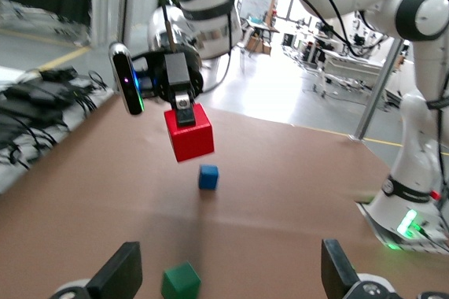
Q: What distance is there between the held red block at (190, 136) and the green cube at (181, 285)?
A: Around 29.6 centimetres.
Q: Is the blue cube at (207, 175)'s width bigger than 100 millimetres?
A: No.
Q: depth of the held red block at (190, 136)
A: Around 36.7 centimetres.
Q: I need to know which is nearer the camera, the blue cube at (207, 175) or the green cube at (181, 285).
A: The green cube.
